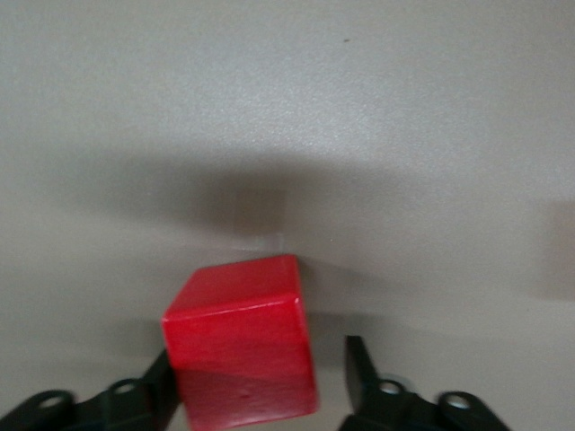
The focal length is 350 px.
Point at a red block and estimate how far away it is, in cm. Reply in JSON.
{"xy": [236, 337], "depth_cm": 12.3}
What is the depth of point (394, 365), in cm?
18.8
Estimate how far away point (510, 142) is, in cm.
16.7
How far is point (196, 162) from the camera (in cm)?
16.5
